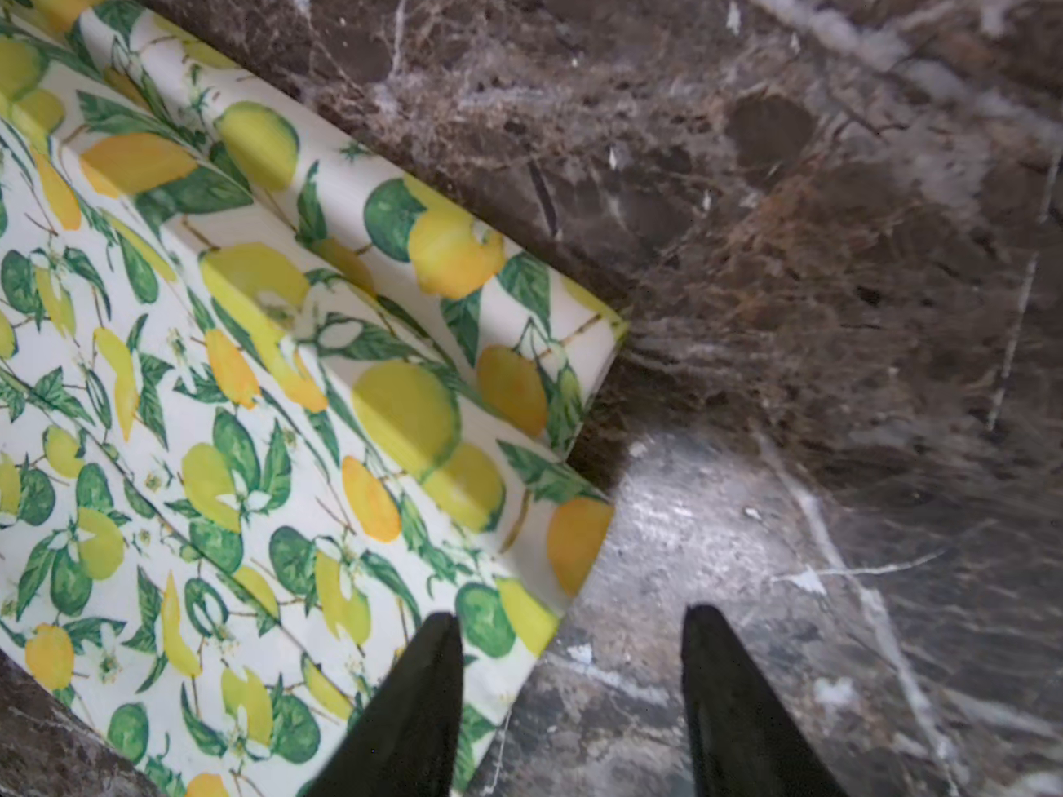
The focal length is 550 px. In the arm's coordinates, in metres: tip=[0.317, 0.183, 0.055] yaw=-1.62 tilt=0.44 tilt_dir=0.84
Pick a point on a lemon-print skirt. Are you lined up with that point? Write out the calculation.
Lemon-print skirt: pixel (189, 389)
Where the gripper would land: (589, 595)
Error right in the picture ≈ -0.116 m
Error up in the picture ≈ 0.023 m
Picture right, in the arm's axes = (cos(yaw), sin(yaw)) = (cos(-1.62), sin(-1.62)) = (-0.049, -0.999)
Picture up, in the arm's axes = (-sin(yaw), cos(yaw)) = (0.999, -0.049)
Move = error right * picture right + error up * picture up = -0.116 * (-0.049, -0.999) + 0.023 * (0.999, -0.049) = (0.029, 0.115) m
Target = tip + move = (0.317, 0.183) + (0.029, 0.115) = (0.346, 0.298) m
Distance to move = sqrt(0.029^2 + 0.115^2) = 0.119 m
Lined up (within 0.02 m)? 0.119 >= 0.02, so no
